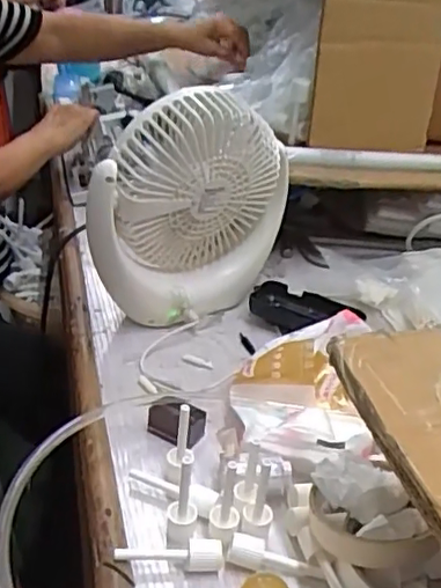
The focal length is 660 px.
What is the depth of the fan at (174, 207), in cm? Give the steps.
Opposite edges: (183, 87), (183, 319)
Actual size ≈ 21.8 cm
Size in the image = 319 - 87 = 232 px
Distance from the camera = focal length × actual size / size in the image = 660 × 21.8 / 232 = 62.0 cm
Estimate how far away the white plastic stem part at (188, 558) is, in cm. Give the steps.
Opposite edges: (113, 555), (223, 555)
Actual size ≈ 6.6 cm
Size in the image = 223 - 113 = 110 px
Distance from the camera = focal length × actual size / size in the image = 660 × 6.6 / 110 = 39.6 cm
